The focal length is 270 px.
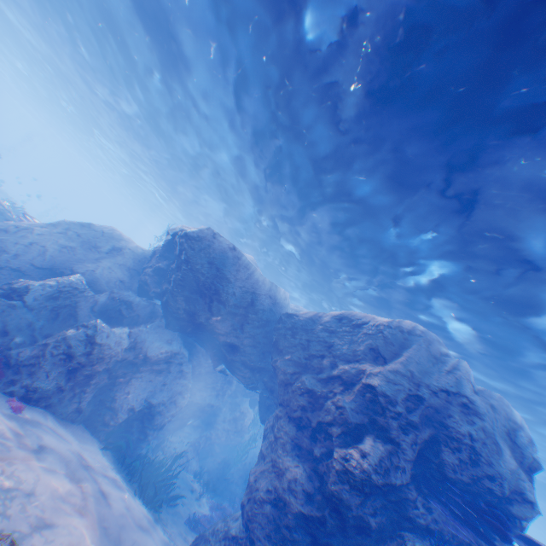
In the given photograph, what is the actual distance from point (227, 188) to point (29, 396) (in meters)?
13.9

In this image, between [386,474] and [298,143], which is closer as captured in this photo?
[386,474]

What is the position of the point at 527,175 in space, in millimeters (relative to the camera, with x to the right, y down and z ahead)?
(5557, -2132, 5957)

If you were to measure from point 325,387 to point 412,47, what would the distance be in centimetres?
847

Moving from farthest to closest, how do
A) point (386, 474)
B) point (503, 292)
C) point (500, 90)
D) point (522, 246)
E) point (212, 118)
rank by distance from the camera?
point (212, 118), point (503, 292), point (522, 246), point (386, 474), point (500, 90)

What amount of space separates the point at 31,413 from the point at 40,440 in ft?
3.62

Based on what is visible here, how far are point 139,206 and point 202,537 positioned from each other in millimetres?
50836

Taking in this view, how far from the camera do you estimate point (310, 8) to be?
20.9ft

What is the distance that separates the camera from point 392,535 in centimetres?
589

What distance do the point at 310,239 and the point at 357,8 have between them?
9903mm

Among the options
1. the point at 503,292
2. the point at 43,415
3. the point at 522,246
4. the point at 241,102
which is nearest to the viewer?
the point at 43,415

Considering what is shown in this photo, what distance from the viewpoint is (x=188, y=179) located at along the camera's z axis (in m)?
21.0

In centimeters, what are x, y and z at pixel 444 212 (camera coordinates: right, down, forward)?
(505, -179, 802)

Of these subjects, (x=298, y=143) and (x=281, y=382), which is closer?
(x=281, y=382)

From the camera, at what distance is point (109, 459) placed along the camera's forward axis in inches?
324

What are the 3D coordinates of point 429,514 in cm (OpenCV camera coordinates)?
(349, 538, 609)

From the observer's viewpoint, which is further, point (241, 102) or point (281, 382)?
point (241, 102)

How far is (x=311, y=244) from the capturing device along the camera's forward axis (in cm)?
1526

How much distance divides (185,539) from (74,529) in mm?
5685

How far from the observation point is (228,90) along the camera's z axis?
10.4 meters

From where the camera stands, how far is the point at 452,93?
18.9 ft

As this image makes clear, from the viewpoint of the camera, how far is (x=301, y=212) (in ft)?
44.0

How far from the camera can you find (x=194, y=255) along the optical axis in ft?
32.0
